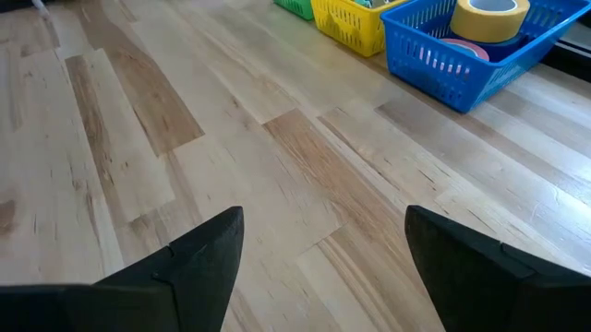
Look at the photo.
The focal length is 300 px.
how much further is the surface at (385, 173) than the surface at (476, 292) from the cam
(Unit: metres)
About 0.150m.
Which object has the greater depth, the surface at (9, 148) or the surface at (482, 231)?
The surface at (9, 148).
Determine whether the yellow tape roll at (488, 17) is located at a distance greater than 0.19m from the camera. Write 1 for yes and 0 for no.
1
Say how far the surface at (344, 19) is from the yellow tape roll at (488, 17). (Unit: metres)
About 0.132m.
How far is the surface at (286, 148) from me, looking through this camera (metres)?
About 0.243m.
